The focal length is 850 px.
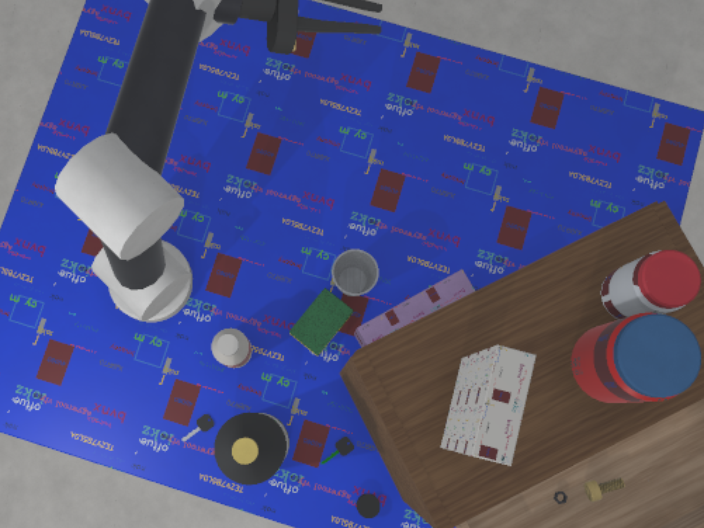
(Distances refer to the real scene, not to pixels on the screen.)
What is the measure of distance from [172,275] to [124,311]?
0.448 ft

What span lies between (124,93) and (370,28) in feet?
1.287

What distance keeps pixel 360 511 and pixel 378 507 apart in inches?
1.08

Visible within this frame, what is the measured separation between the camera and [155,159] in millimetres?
936

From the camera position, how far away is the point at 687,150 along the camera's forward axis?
4.544 feet

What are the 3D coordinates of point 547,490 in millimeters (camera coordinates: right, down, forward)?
(226, 263, 1001)

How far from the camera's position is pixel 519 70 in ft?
4.579

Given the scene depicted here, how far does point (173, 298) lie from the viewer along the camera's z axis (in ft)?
4.106

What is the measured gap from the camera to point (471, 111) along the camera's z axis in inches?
54.31

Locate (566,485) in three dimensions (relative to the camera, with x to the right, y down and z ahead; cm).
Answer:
(24.9, 25.7, 100.4)

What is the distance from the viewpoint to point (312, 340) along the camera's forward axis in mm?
1276

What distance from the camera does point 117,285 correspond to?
3.869ft

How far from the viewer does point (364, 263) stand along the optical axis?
1284 millimetres

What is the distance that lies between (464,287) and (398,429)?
1.188 feet

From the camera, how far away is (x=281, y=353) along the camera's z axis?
1296 mm

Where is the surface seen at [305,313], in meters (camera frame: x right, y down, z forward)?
(-0.070, 0.075, 1.282)

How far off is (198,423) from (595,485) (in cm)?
58.0
